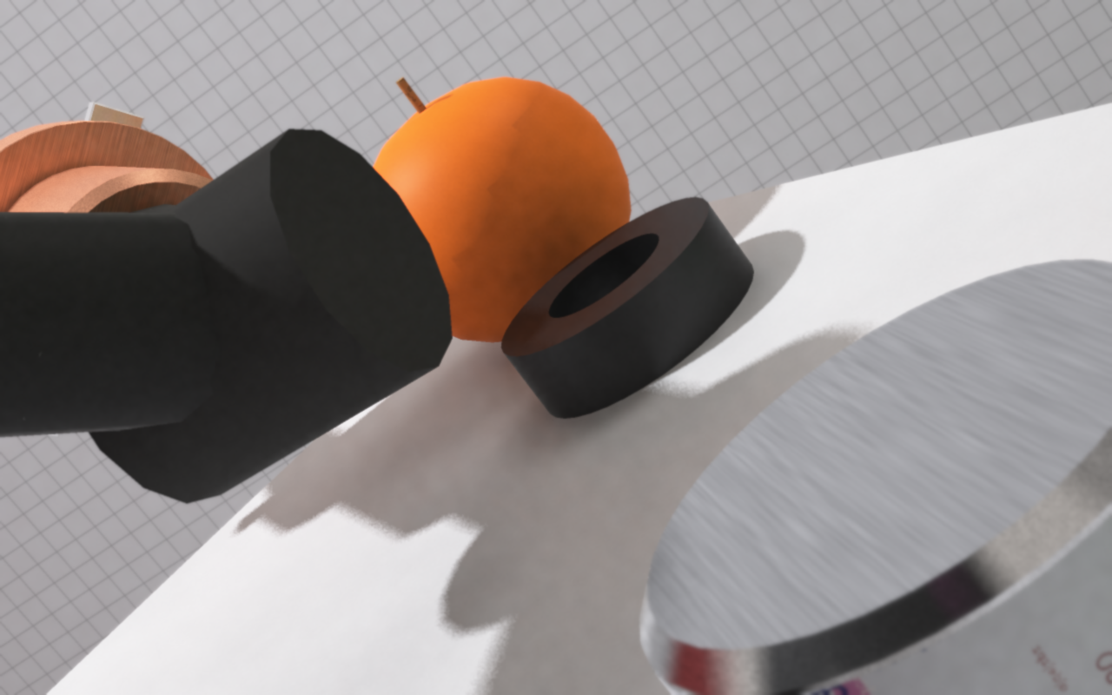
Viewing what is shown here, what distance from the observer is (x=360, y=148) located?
2.700 metres

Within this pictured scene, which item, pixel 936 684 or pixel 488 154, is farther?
pixel 488 154

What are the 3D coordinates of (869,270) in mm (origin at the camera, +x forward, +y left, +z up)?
(422, -66, 16)

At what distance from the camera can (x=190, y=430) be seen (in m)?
0.393

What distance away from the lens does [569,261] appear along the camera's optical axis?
50.7 centimetres

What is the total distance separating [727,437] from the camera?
39.5 cm

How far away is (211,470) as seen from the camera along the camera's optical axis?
0.403 m

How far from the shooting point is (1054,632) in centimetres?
22.3

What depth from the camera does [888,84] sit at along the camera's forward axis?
262.2 centimetres

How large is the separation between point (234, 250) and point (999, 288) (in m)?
0.159

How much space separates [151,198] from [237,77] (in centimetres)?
225.4

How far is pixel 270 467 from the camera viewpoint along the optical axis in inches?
113.77

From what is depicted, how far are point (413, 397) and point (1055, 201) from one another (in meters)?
0.226

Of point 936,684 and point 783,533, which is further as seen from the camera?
point 783,533

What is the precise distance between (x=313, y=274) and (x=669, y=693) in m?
0.109

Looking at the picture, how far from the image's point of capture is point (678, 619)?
256mm

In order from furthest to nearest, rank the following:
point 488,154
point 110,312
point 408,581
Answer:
point 488,154 → point 408,581 → point 110,312

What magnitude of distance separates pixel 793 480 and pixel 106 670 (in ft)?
1.015

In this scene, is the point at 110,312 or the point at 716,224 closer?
the point at 110,312

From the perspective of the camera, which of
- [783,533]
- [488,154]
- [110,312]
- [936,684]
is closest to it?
[936,684]

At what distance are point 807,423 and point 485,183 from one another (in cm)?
22.8

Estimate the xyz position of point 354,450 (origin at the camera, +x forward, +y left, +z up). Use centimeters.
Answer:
(55.6, 5.6, -2.9)

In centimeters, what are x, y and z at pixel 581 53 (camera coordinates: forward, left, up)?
(263.2, -3.4, 38.9)
